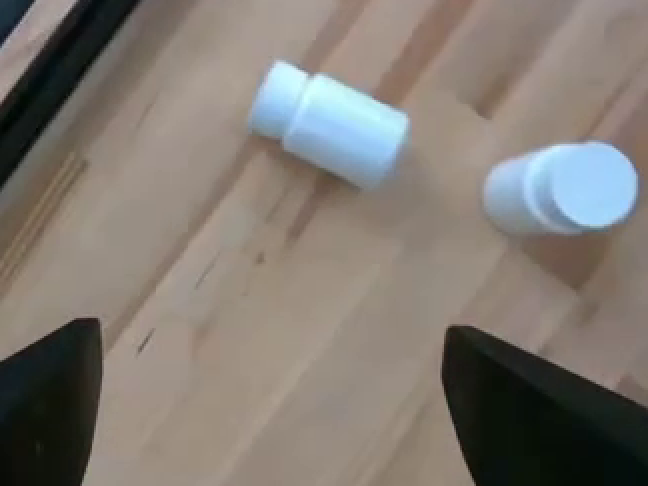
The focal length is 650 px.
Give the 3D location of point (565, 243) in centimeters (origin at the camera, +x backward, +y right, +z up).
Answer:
(-35.9, 12.3, 0.0)

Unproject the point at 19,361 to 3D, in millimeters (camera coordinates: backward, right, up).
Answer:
(-82, -41, -16)

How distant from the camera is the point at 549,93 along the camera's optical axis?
14.13 inches

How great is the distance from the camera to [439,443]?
348 mm

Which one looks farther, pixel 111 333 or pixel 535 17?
pixel 535 17

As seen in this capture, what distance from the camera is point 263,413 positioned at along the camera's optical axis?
33.4 centimetres

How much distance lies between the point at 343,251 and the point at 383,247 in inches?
0.82

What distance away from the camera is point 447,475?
34.8 centimetres

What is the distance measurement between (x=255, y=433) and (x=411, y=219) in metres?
0.137

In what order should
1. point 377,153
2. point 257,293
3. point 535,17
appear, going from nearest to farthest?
point 377,153
point 257,293
point 535,17

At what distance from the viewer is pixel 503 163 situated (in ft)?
1.163

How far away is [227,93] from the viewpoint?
333 mm

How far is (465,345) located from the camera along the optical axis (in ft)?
0.356

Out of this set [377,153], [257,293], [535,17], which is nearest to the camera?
[377,153]

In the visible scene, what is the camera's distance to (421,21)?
34.9 cm

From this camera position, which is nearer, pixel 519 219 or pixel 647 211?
pixel 519 219

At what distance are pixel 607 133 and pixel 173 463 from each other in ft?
0.933

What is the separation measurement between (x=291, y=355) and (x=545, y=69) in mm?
200

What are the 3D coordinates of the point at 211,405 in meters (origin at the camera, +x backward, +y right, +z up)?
(-0.330, -0.059, -0.084)

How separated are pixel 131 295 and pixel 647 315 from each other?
26.9 cm

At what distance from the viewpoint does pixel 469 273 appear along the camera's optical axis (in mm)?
351

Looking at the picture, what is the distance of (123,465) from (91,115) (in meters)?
0.183

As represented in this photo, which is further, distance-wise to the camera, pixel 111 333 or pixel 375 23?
pixel 375 23
